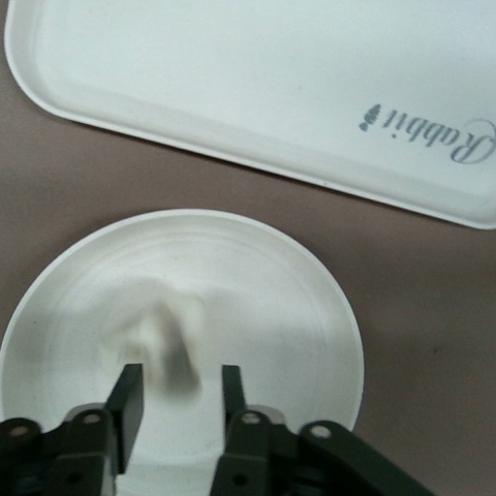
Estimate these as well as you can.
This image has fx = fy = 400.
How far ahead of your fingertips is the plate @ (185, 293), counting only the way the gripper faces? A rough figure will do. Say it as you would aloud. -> Six centimetres.
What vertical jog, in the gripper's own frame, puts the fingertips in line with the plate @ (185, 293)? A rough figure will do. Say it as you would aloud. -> Up three centimetres.
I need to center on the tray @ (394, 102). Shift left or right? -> Right.
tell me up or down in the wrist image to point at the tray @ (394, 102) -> Up.
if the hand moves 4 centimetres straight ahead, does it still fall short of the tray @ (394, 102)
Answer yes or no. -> Yes.
